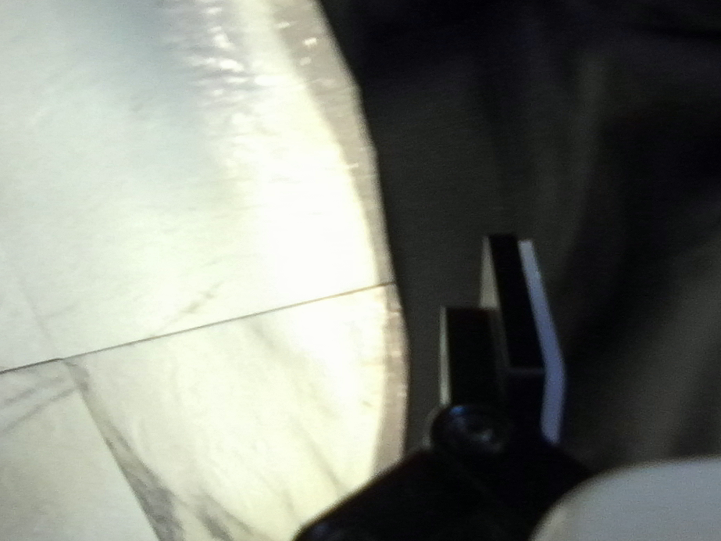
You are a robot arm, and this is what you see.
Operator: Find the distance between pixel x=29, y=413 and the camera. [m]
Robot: Along the camera's viewing axis, pixel x=29, y=413 is 0.235 meters out.
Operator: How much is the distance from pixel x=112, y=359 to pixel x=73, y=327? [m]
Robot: The vector from pixel x=112, y=359 to pixel x=73, y=327 has a length of 0.013 meters.
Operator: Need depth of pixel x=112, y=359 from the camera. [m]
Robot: From the viewpoint of this photo, pixel x=112, y=359 is 0.227 meters away.
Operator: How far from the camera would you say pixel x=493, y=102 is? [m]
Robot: The camera is separated from pixel x=493, y=102 by 0.194 meters.
